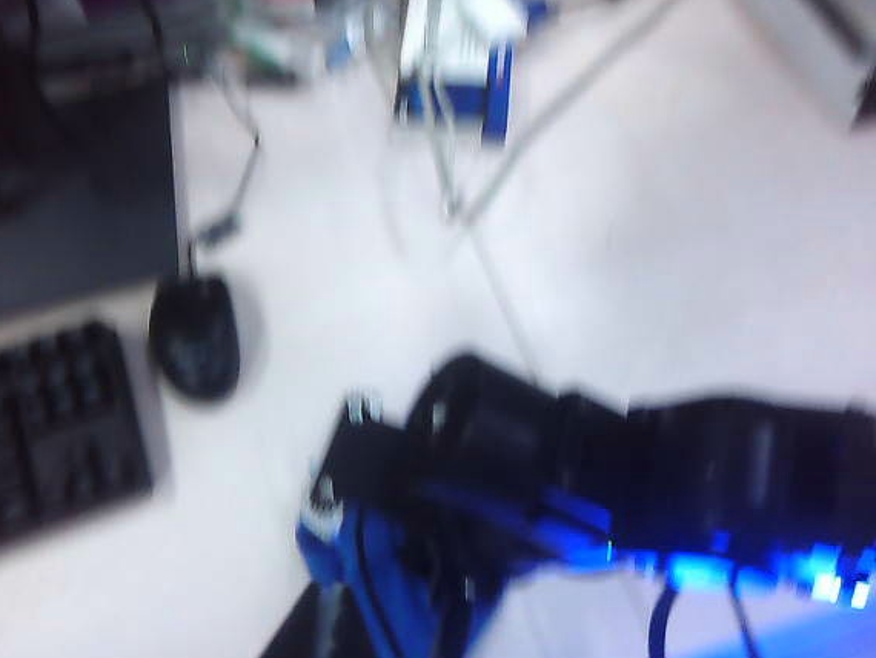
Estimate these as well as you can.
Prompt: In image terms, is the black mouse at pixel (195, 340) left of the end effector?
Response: yes

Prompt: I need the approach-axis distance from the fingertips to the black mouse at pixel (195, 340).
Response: 360 millimeters

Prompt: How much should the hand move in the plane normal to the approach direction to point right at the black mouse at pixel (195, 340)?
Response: left: 138 millimeters, then down: 178 millimeters

